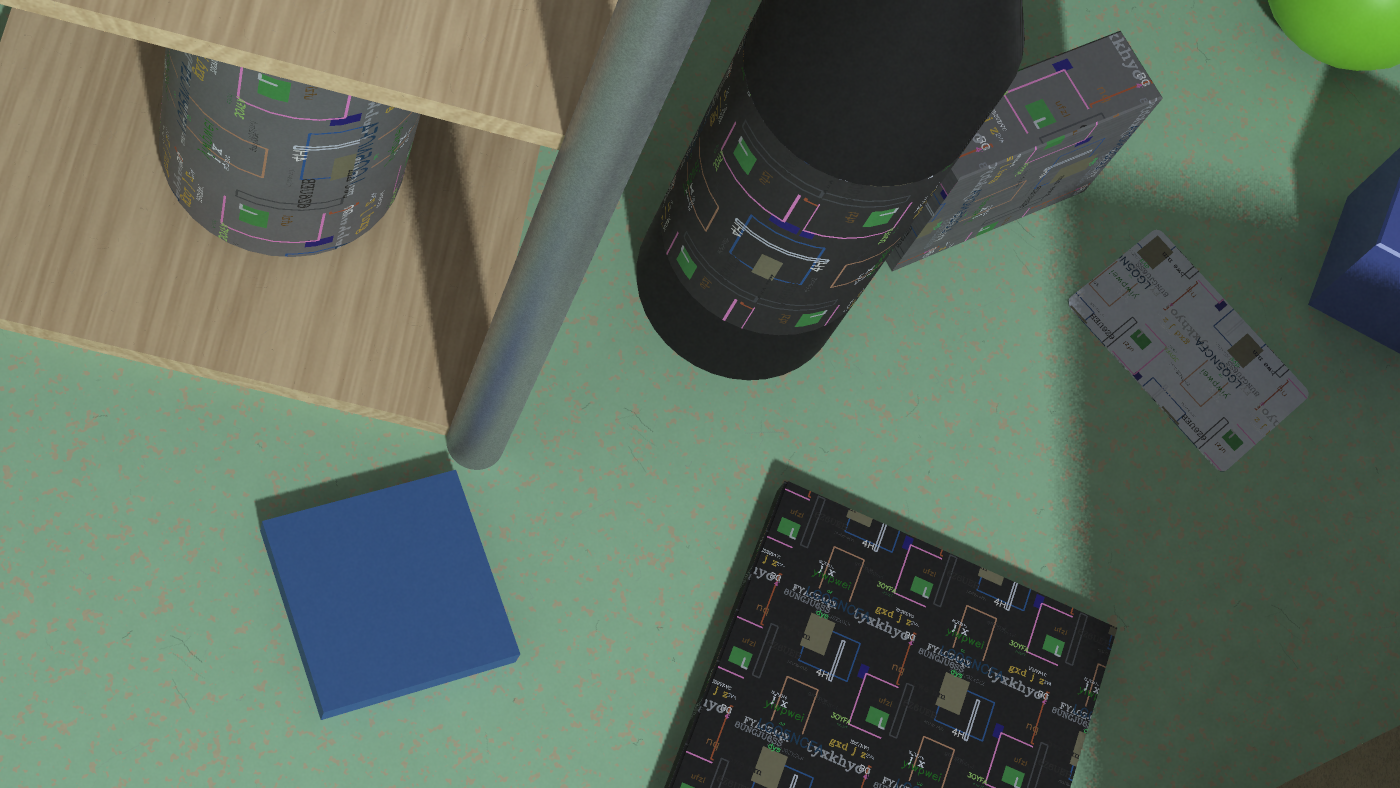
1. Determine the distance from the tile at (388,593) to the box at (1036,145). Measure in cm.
Around 26.9 centimeters.
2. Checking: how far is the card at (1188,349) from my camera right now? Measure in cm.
Roughly 88.7 centimeters from the viewpoint.
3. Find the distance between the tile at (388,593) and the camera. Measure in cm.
I'd say 76.6 centimeters.
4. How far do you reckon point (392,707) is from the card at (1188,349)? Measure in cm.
About 33.1 centimeters, straight-line.
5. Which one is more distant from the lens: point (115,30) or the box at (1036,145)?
I'd go with the box at (1036,145).
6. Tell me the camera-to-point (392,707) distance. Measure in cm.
Close to 76.2 centimeters.
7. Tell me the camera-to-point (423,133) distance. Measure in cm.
The depth is 83.5 centimeters.
